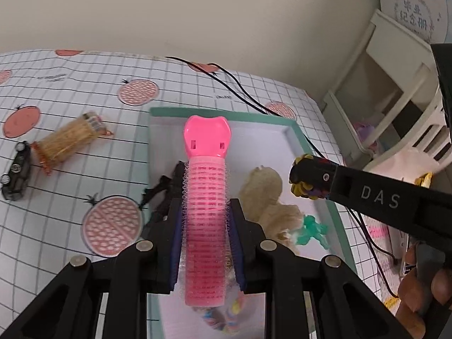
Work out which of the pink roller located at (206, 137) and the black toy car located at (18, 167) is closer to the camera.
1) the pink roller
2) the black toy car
1) the pink roller
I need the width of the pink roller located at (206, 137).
0.021 m
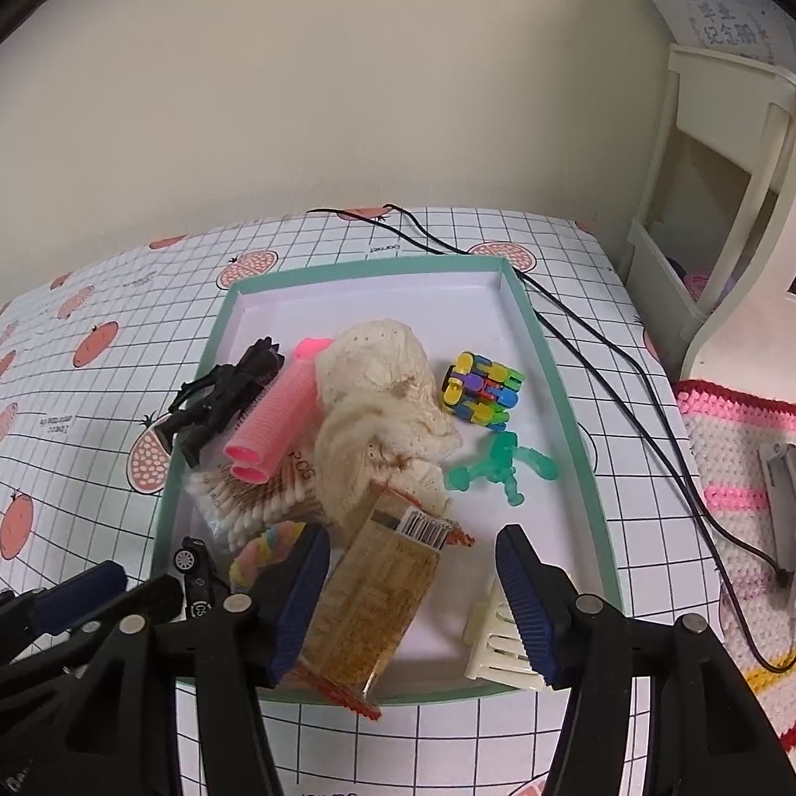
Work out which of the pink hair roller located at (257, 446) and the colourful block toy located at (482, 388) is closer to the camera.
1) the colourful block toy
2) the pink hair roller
2) the pink hair roller
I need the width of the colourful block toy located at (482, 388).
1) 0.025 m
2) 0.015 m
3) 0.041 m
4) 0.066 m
3) 0.041 m
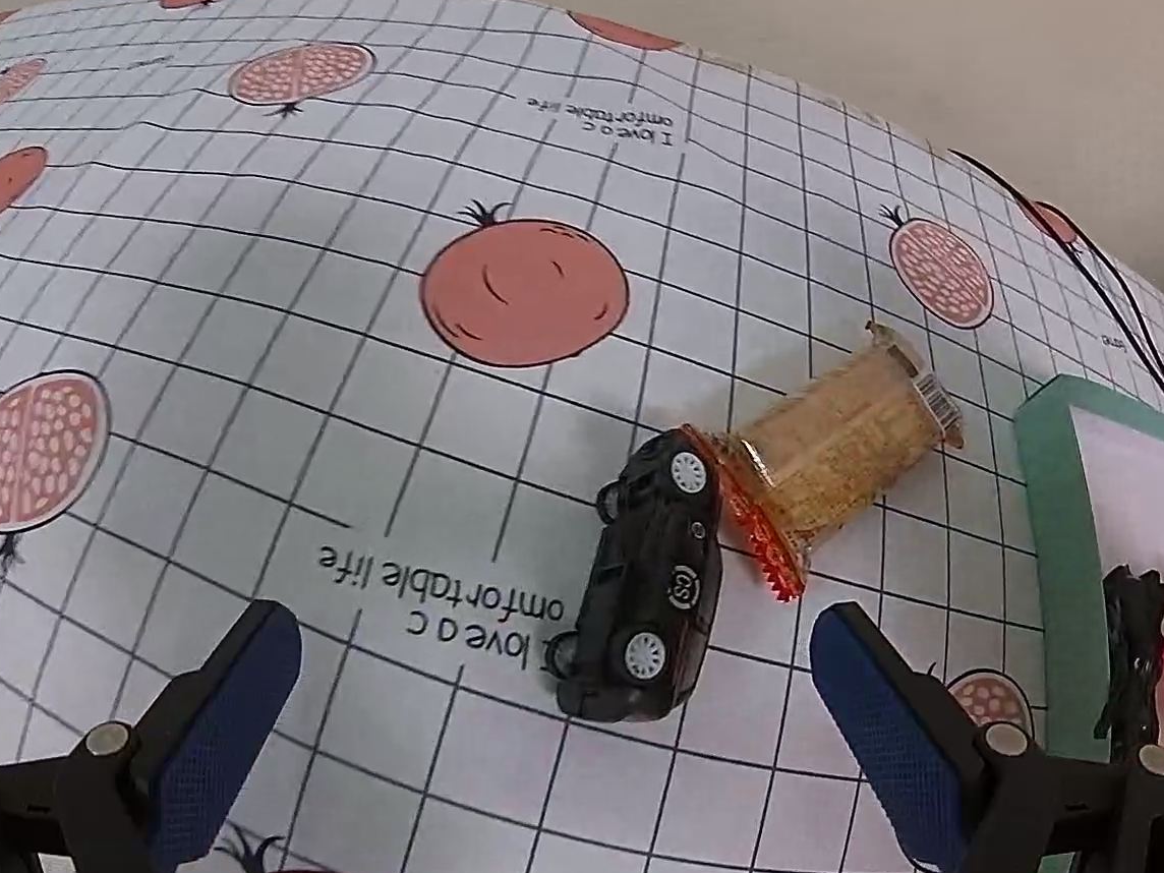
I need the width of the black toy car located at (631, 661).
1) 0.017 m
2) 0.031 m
2) 0.031 m
